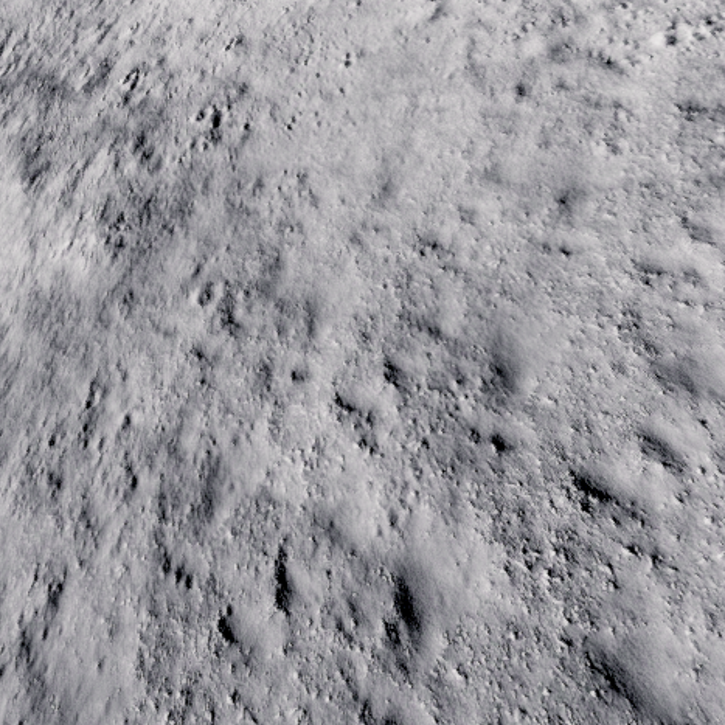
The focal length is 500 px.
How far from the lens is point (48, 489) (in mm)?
10551

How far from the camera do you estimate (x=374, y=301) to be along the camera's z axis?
1056 cm

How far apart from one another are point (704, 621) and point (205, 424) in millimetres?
8297

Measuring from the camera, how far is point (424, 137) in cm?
1268

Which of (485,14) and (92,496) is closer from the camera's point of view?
(92,496)

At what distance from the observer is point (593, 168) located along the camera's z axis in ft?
34.8

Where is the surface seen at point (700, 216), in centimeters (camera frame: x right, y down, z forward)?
(591, -263, 928)

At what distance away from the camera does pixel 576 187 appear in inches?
414

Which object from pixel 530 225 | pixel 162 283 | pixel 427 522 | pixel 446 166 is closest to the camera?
pixel 427 522

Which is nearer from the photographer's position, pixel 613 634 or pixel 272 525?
pixel 613 634

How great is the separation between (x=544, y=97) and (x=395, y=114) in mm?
3803

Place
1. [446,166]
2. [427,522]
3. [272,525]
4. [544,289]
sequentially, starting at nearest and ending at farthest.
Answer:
1. [427,522]
2. [272,525]
3. [544,289]
4. [446,166]

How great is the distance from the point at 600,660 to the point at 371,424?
439cm

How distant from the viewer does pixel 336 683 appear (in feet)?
23.5

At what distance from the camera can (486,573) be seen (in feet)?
24.3

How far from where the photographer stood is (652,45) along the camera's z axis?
11.6 meters

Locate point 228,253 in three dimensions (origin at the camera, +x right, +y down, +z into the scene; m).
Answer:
(-3.62, -2.95, 12.84)

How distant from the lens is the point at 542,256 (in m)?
9.95

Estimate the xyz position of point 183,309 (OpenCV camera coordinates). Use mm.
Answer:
(-4608, -1383, 12250)

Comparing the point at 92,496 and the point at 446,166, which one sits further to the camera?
the point at 446,166

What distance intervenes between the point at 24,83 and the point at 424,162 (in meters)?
28.5

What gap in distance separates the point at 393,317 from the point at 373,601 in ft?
16.8

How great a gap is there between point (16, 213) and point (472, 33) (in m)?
18.0
